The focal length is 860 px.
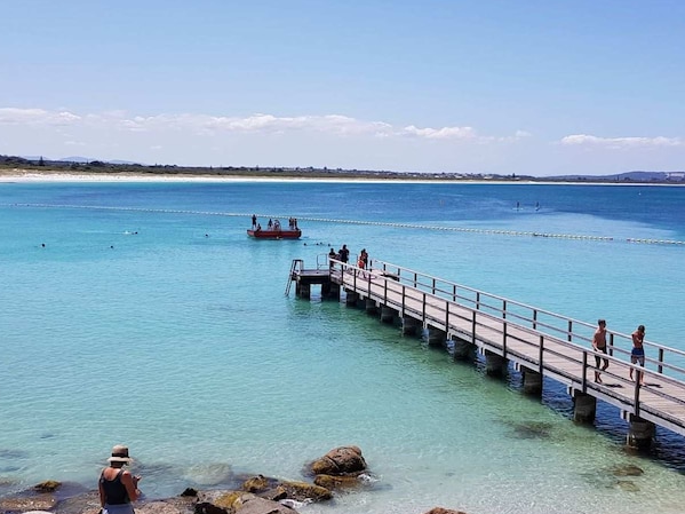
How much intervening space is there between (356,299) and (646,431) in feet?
65.5

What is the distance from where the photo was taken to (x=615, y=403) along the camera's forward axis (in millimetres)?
18117

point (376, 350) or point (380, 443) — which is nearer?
point (380, 443)

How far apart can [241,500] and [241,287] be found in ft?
90.1

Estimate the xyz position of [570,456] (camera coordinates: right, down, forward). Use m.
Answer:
(4.68, 4.09, 17.44)

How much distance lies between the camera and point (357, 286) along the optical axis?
1395 inches

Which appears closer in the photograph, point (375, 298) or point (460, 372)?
point (460, 372)

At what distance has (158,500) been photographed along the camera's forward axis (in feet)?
49.8

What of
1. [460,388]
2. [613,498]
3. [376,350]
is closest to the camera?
[613,498]

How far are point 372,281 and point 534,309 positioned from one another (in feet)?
38.4

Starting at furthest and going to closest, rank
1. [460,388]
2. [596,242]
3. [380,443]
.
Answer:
[596,242], [460,388], [380,443]

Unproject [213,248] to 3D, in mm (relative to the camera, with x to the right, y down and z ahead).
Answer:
(-9153, -549, 61462)

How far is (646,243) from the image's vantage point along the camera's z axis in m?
70.2

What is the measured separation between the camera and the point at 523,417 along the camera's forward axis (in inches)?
800

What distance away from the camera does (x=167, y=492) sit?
15.7 metres

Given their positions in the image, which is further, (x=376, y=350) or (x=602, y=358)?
(x=376, y=350)

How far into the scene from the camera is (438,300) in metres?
29.7

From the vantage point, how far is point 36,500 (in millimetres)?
15176

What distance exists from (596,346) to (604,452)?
2.94 meters

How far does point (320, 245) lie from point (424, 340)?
116ft

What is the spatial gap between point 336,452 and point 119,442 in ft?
15.9

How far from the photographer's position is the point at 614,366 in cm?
2051

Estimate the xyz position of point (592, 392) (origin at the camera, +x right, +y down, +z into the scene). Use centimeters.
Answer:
(555, 299, 1882)
